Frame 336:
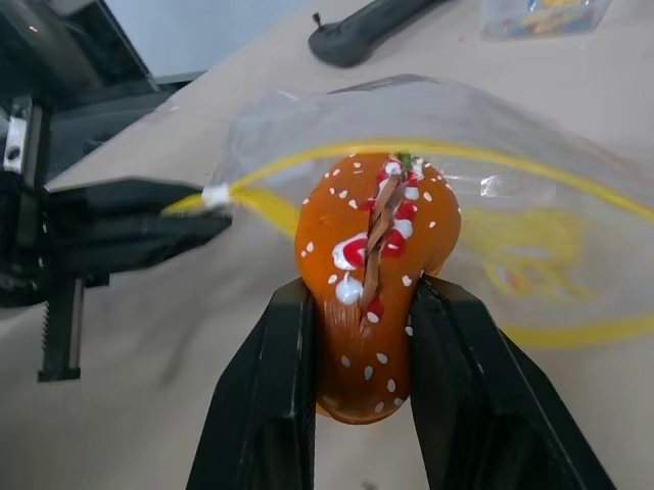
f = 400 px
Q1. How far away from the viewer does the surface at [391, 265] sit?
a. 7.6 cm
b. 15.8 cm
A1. a

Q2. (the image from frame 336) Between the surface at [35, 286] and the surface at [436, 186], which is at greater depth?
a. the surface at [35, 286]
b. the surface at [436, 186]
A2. a

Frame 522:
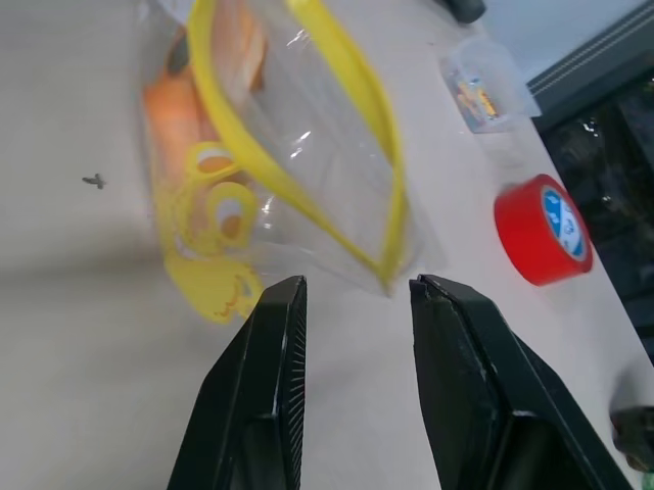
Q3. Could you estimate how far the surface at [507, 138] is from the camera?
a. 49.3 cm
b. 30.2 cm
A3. a

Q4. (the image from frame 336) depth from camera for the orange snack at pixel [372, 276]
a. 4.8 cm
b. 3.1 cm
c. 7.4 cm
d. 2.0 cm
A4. c

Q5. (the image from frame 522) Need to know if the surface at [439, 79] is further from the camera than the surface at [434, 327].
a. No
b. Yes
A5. b

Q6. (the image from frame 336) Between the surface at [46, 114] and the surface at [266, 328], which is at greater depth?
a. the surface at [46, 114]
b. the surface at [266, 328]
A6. a

